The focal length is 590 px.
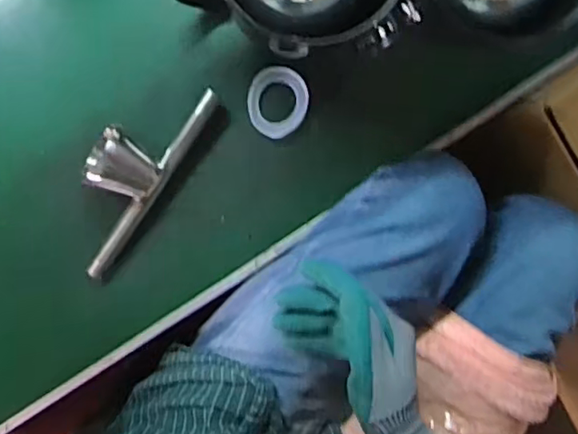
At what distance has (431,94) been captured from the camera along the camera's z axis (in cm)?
55.6

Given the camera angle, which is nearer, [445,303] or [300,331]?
[300,331]

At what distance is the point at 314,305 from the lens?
0.48 metres

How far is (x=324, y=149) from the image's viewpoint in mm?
560

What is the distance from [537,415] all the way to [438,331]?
11.4cm

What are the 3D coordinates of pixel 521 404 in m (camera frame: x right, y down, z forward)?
(0.207, 0.167, 0.523)

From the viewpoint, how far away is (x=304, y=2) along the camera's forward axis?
40.6 cm

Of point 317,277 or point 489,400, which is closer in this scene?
point 317,277

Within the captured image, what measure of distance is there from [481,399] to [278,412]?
18.2 cm

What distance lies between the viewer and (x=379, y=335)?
0.43 m

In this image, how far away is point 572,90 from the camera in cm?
59.3

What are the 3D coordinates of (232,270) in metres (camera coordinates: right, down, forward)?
(-0.055, 0.052, 0.572)

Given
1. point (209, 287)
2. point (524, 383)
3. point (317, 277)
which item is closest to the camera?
point (317, 277)

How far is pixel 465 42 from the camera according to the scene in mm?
535

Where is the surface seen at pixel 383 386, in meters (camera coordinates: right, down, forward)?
(0.069, 0.124, 0.430)

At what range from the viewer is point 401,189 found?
1.687 feet

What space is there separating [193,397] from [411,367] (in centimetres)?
21.5

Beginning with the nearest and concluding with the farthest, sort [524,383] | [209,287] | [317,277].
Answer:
1. [317,277]
2. [524,383]
3. [209,287]

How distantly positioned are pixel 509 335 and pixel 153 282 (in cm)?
33.5

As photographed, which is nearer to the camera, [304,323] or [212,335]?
[304,323]

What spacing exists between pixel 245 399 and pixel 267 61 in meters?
0.31

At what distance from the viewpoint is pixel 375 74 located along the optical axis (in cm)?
54.3

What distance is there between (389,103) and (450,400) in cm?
28.2
